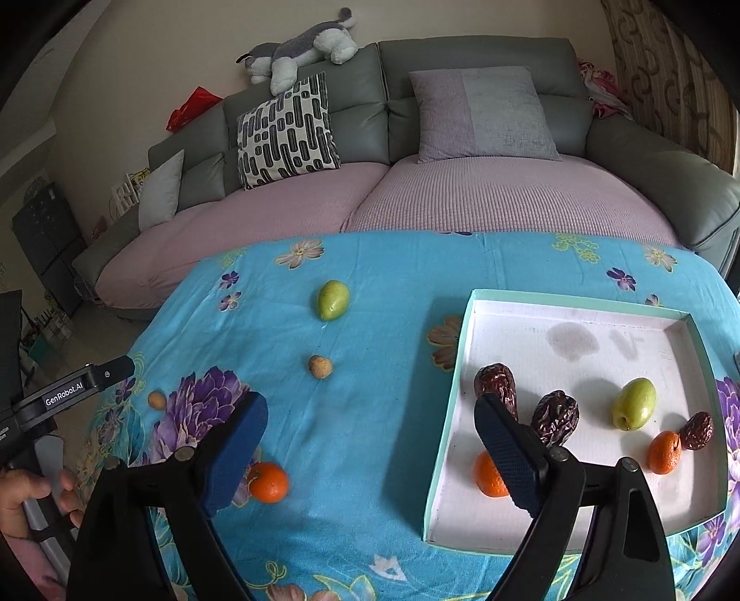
Prompt: Is the green fruit seen at 332,303 skinnier than 2.5 cm? (yes/no)
Response: No

Prompt: Which horizontal direction does the green fruit seen at 332,303 take toward the white tray seen at 584,347 in this image, right or left?
Response: Right

Prompt: Taking the orange seen at 489,481 as the fixed target, in which direction, right or left, must the green fruit seen at 332,303 travel within the frame?
Response: Right

Prompt: In the wrist camera image, which vertical direction is the green fruit seen at 332,303 from the orange seen at 489,481? Reply with down or up.
Response: Up

Prompt: In the image, to move the white tray seen at 584,347 to the orange seen at 489,481, is the direction down or up?
Response: Down

Prompt: Against the white tray seen at 584,347 as a reference, what is the depth of the green fruit seen at 332,303 relative to the camera? Answer farther or closer.
Response: Farther

Prompt: Look at the orange seen at 489,481. Is the white tray seen at 584,347 farther from the camera than that, or closer?
Response: Farther

